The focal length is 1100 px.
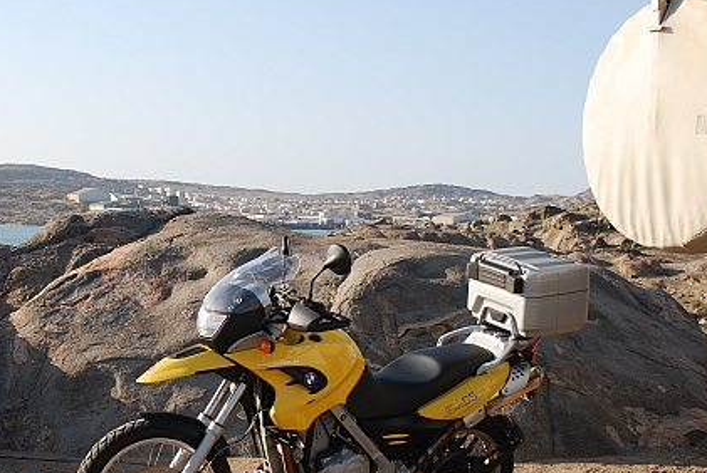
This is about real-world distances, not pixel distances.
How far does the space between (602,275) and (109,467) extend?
19.8ft

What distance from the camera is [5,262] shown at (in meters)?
10.5

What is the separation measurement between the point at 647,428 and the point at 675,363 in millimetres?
992

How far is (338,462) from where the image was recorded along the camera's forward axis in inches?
198

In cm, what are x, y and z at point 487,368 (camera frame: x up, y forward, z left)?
(-65, 543, -66)

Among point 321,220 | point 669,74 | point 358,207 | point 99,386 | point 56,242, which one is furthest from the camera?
point 358,207

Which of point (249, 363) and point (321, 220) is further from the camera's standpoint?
point (321, 220)

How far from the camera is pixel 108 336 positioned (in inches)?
327

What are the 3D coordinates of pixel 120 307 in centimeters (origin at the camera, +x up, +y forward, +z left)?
(-57, 860, 185)

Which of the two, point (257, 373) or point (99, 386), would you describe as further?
point (99, 386)

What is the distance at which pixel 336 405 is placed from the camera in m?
5.05

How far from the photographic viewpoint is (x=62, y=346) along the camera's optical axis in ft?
27.2

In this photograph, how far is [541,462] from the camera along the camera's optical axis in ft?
24.2

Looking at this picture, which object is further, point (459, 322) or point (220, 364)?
point (459, 322)

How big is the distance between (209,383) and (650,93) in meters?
4.26

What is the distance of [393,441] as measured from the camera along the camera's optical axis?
5.24 metres

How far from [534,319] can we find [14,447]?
4322mm

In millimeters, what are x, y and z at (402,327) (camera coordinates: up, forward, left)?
(-670, 8043, -354)

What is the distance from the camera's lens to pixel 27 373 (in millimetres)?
8231

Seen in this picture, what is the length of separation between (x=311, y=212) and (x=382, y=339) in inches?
1528

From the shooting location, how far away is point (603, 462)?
733cm

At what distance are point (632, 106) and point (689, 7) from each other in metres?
0.48

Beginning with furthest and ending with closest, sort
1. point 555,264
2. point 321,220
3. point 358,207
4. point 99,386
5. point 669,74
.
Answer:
point 358,207
point 321,220
point 99,386
point 555,264
point 669,74
